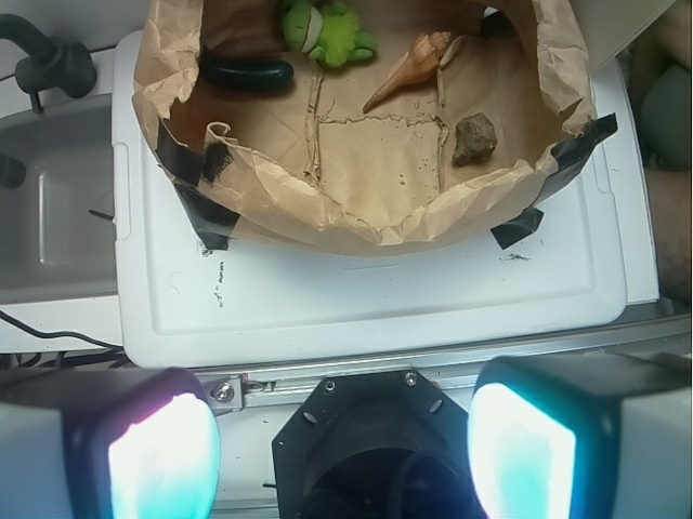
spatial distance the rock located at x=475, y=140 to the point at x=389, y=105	78 mm
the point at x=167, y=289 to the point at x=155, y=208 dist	68 mm
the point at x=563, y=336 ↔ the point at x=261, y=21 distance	352 mm
